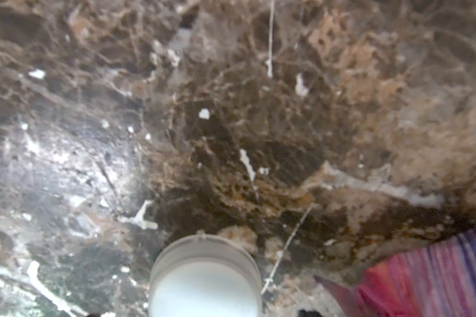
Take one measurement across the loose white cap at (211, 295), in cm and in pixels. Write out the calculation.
Real span ≈ 3.9 cm
Edge pixels: (149, 294), (261, 296)
Apparent span = √((261 - 149)² + (296 - 294)²) = 112 px
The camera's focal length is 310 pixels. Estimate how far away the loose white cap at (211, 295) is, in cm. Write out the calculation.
Distance from the camera = focal length · real span / apparent span = 310 · 3.9 / 112 = 10.8 cm
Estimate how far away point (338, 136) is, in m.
0.10
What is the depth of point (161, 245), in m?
0.11
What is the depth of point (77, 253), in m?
0.11
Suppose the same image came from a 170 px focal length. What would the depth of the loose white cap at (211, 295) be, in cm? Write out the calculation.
Distance from the camera = focal length · real span / apparent span = 170 · 3.9 / 112 = 5.9 cm
